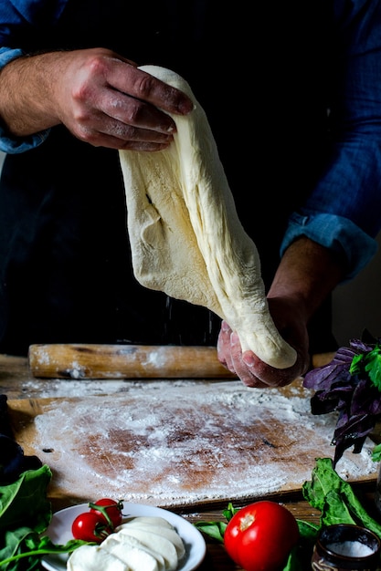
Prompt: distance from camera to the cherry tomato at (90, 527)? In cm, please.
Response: 94.7 cm.

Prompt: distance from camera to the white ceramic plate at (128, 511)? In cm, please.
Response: 100.5 cm.

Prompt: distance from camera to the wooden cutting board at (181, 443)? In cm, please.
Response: 120.8 cm.

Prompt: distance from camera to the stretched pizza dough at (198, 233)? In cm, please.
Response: 112.7 cm.

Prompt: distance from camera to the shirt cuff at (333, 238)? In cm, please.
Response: 138.2 cm.

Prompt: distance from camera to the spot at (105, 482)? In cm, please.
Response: 111.8 cm.

